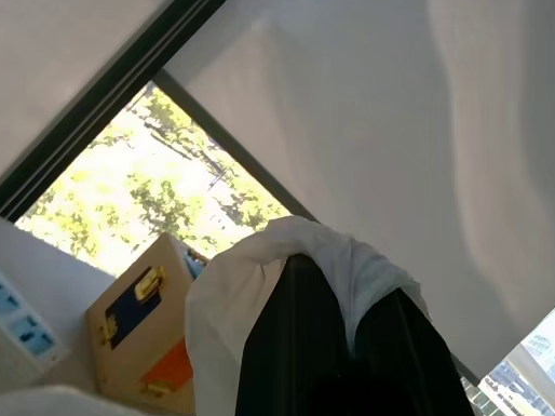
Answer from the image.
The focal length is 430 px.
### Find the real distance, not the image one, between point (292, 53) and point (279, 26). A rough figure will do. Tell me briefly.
About 51 mm, straight-line.

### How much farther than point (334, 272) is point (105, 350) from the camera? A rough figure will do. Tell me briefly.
Roughly 364 mm farther from the camera.

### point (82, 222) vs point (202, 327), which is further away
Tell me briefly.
Point (82, 222) is deeper.

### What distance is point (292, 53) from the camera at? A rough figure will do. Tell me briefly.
781 mm or so.

